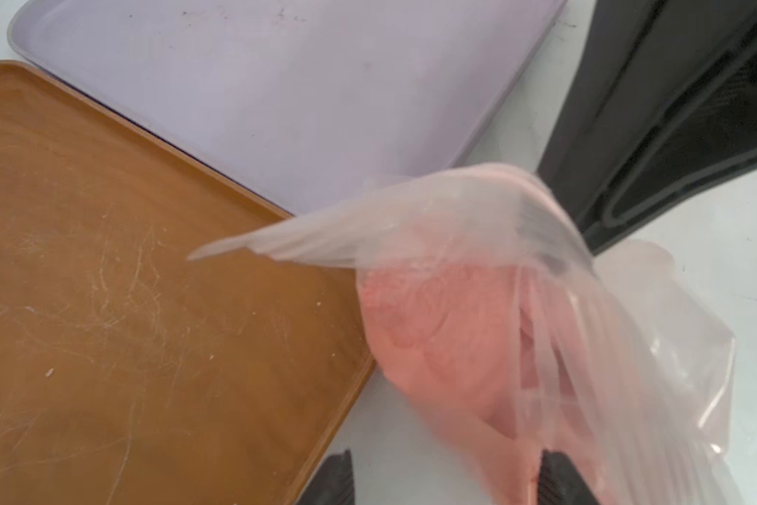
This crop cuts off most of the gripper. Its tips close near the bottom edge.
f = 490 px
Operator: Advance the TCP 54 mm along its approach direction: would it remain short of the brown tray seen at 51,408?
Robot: yes
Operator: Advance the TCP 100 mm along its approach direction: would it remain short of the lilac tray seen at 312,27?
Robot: yes
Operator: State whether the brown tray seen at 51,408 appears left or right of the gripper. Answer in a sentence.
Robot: Relative to my fingers, the brown tray seen at 51,408 is on my left.
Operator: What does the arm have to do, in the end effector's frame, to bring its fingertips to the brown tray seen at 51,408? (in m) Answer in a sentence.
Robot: Measured from the fingertips in the gripper's own frame, the brown tray seen at 51,408 lies 0.158 m left, 0.067 m down and 0.077 m forward.
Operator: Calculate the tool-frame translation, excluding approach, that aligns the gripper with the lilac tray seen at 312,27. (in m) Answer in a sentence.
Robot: The in-plane displacement from the gripper axis to the lilac tray seen at 312,27 amounts to 0.082 m left and 0.045 m up.
